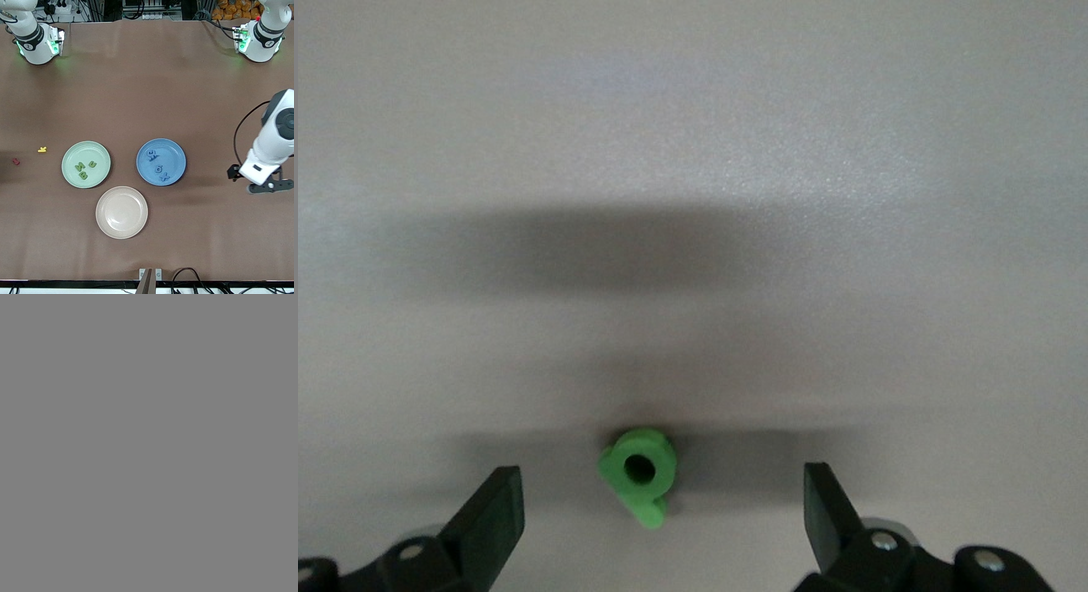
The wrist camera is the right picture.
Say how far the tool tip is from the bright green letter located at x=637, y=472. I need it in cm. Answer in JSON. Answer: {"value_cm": 1.1}
